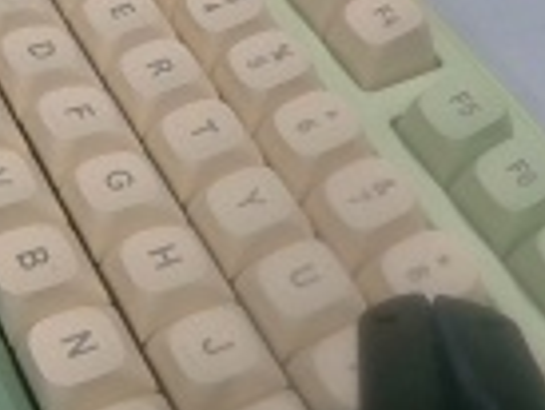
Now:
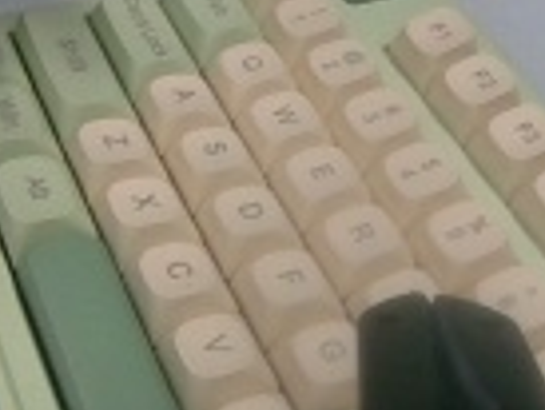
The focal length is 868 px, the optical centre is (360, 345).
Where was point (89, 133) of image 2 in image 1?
out of view
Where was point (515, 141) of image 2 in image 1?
out of view
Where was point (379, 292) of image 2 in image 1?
[174, 123]
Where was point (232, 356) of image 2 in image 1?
[11, 189]
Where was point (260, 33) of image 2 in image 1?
out of view
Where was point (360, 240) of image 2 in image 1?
[157, 75]
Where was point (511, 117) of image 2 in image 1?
out of view
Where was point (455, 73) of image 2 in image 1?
out of view
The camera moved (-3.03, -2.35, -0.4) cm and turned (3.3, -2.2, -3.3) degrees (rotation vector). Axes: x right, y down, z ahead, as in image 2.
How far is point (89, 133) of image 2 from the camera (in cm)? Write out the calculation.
Same point in image 1: out of view, so can't triangulate
Depth by eye ≈ 18.3 cm
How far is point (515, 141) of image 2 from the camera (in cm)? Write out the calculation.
Same point in image 1: out of view, so can't triangulate
Depth by eye ≈ 19.2 cm
